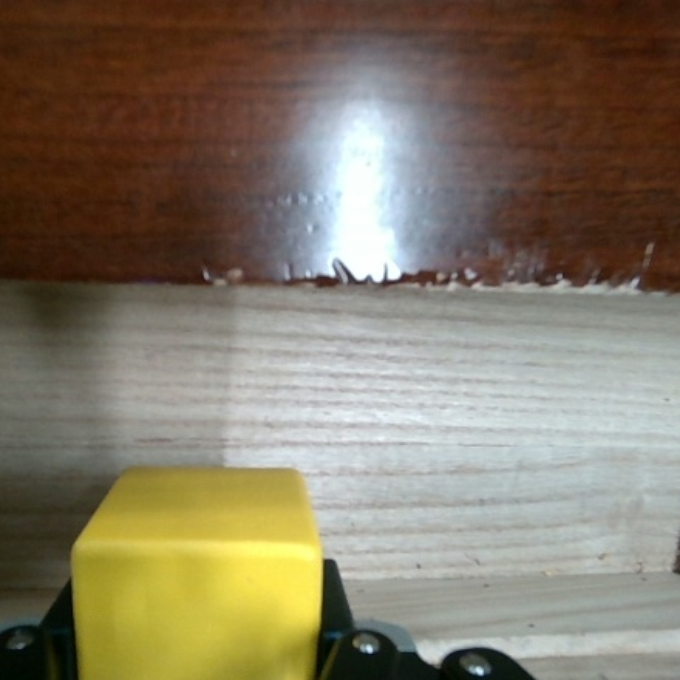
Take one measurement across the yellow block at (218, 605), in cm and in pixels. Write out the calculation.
Actual span: about 4.9 cm
Opposite edges: (74, 605), (320, 605)
Span in pixels = 320 - 74 = 246 px
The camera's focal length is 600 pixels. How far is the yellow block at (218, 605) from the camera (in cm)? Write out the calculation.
Distance from the camera = focal length * actual span / span in pixels = 600 * 4.9 / 246 = 12.0 cm
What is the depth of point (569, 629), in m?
0.206
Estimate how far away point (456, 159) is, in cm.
12.4
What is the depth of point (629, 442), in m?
0.237
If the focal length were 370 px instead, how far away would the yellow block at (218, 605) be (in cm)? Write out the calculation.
Distance from the camera = focal length * actual span / span in pixels = 370 * 4.9 / 246 = 7.4 cm
